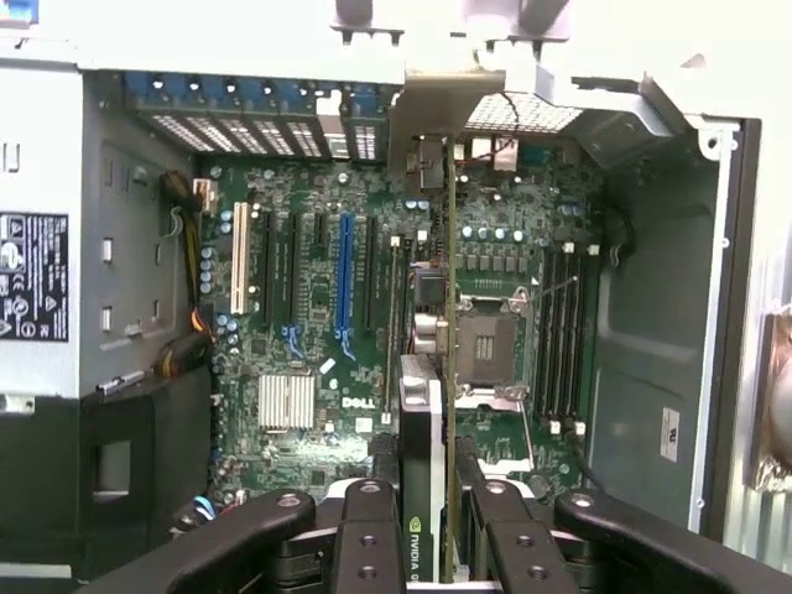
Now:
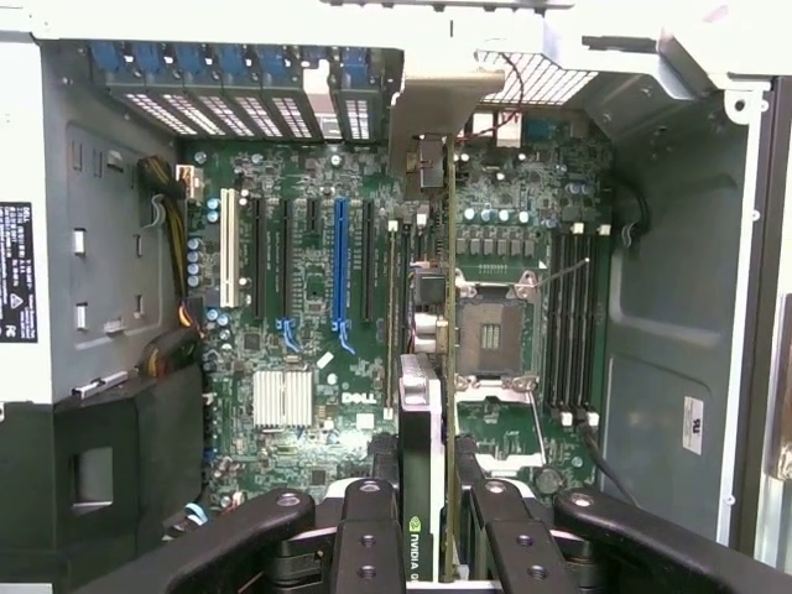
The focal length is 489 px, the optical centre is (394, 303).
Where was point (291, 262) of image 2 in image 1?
[298, 273]
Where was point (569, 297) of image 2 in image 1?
[560, 312]
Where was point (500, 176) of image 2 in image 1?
[497, 196]
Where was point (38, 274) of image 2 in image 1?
[72, 279]
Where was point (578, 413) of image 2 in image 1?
[566, 422]
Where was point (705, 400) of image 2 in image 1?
[682, 411]
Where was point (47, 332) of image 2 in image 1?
[77, 332]
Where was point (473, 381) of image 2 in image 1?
[467, 390]
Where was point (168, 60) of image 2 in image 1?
[194, 86]
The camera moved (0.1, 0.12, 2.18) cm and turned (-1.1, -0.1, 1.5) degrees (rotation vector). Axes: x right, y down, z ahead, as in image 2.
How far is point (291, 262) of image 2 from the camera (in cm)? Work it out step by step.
Same point in image 1: (298, 273)
Lens distortion: small
With the camera's turn undone = (298, 273) rotated by (1.1, 0.1, -1.5) degrees = (298, 266)
Disparity in x = 298 − 291 = 7 px, too small to triangulate
Depth ≈ 36.6 cm
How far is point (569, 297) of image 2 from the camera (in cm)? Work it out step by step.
Same point in image 1: (560, 312)
Lens distortion: small
With the camera's turn undone = (560, 312) rotated by (1.1, 0.1, -1.5) degrees = (561, 298)
Disparity in x = 561 − 569 = -8 px, too small to triangulate
Depth ≈ 37.6 cm
